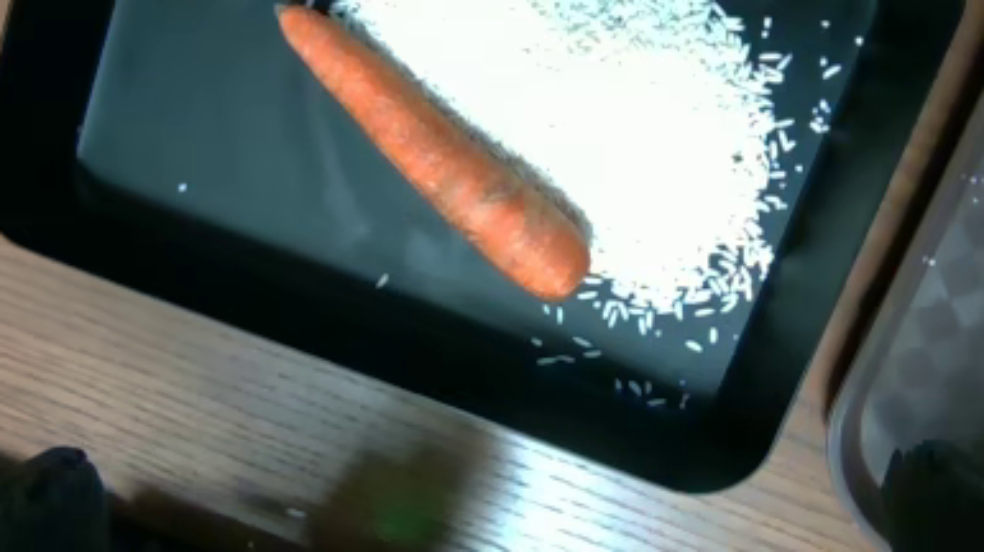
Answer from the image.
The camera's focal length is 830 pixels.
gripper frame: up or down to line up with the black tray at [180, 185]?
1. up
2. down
2
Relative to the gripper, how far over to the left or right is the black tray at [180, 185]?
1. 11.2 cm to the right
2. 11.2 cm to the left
2
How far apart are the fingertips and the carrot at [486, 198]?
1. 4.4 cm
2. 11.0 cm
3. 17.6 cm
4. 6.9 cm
3
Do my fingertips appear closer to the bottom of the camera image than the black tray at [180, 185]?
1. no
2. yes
2
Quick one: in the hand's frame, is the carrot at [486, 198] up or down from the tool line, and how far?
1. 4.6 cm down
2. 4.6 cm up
1
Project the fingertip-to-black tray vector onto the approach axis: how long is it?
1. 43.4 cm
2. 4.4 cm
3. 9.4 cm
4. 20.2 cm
4
